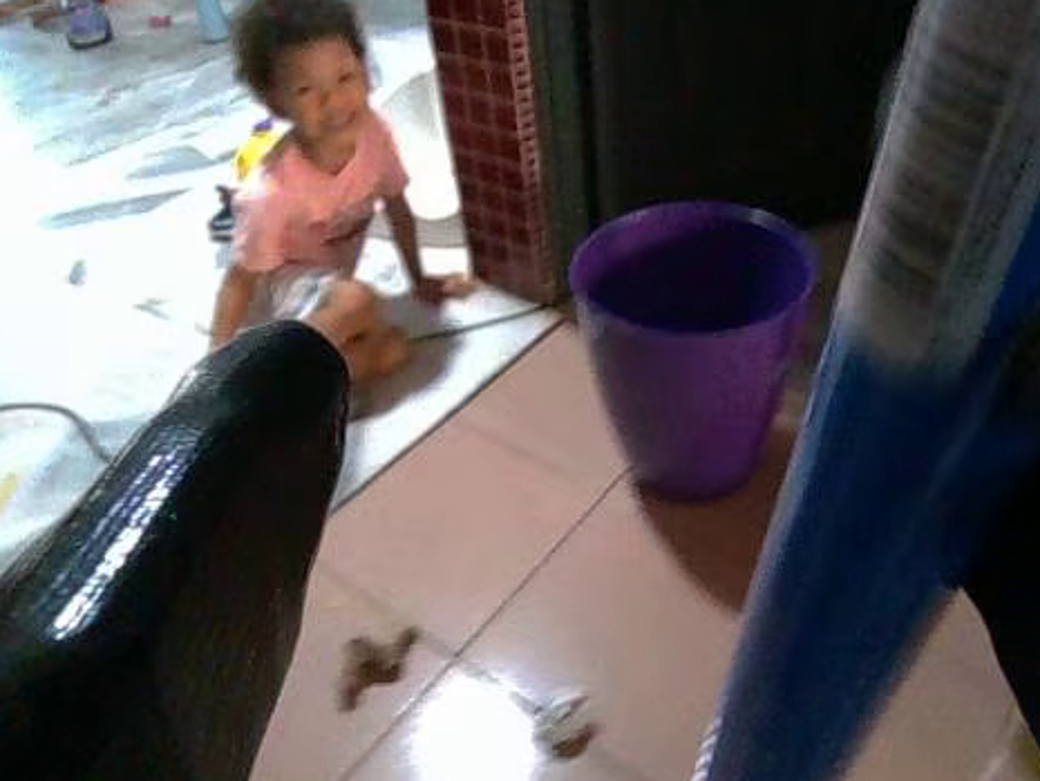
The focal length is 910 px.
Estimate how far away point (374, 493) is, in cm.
110.8
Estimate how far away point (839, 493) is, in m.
0.086
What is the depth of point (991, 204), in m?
0.064
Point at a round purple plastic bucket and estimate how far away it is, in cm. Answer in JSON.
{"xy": [696, 370], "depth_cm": 91.2}
